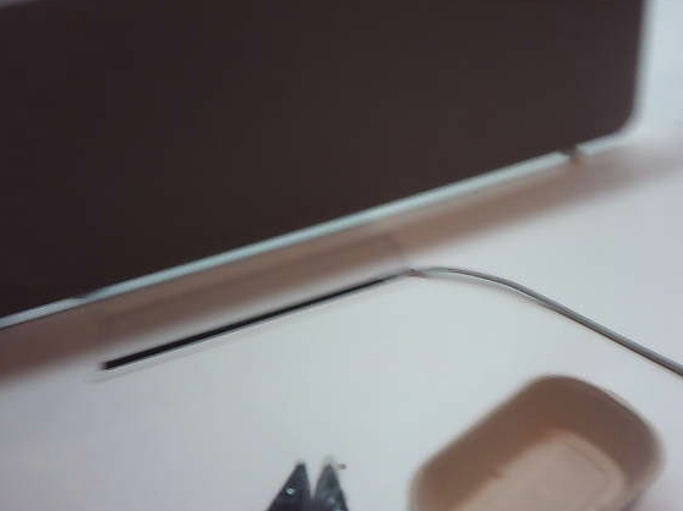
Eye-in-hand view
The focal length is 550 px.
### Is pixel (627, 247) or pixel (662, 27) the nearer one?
pixel (627, 247)

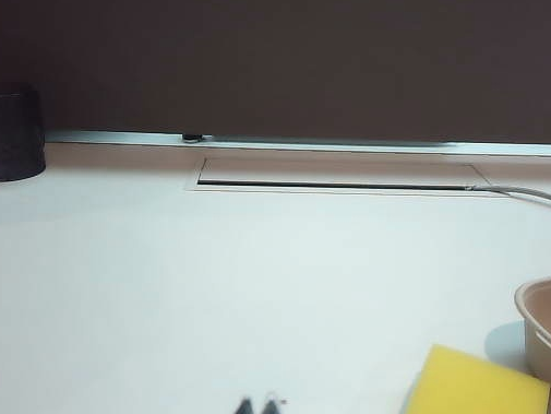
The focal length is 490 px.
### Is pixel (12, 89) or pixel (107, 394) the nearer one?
pixel (107, 394)

